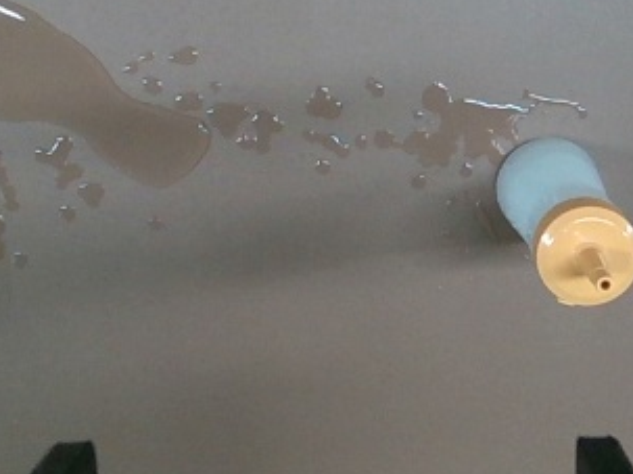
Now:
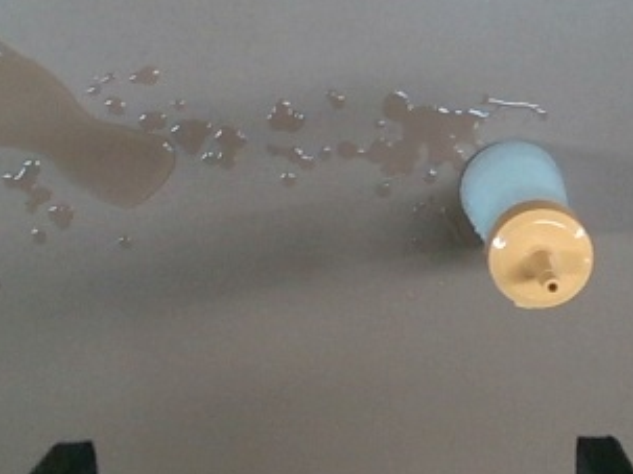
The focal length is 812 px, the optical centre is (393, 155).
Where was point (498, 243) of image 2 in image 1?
[546, 239]
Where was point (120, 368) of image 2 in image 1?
[143, 349]
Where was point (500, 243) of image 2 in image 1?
[548, 239]
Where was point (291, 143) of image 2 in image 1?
[328, 130]
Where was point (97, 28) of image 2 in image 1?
[137, 5]
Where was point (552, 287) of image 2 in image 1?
[605, 284]
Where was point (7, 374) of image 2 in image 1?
[29, 351]
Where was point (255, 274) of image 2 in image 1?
[285, 260]
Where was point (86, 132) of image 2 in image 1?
[121, 110]
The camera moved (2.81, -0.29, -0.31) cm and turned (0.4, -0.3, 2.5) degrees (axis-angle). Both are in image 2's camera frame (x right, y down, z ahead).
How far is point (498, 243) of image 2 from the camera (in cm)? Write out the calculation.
Same point in image 1: (546, 239)
Lens distortion: small
Without the rotation = (546, 239) rotated by (-0.4, 0.3, -2.5) degrees = (554, 238)
Shift in x = 554 − 498 = 56 px
Pixels from centre = 554 − 393 = 161 px
Depth = (focal length × move right − pixels from centre × move ahead) ÷ shift = (812 × 2.81 − 161 × (-0.31)) ÷ 56 = (2281.72 − (-49.91)) ÷ 56 = 2331.63 ÷ 56 = 41.6 cm
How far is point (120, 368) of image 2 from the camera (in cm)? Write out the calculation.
Same point in image 1: (143, 349)
Lens distortion: small
Without the rotation = (143, 349) rotated by (-0.4, 0.3, -2.5) degrees = (156, 365)
Shift in x = 156 − 120 = 36 px
Pixels from centre = 156 − 393 = -237 px
Depth = (focal length × move right − pixels from centre × move ahead) ÷ shift = (812 × 2.81 − (-237) × (-0.31)) ÷ 36 = (2281.72 − 73.47) ÷ 36 = 2208.25 ÷ 36 = 61.3 cm
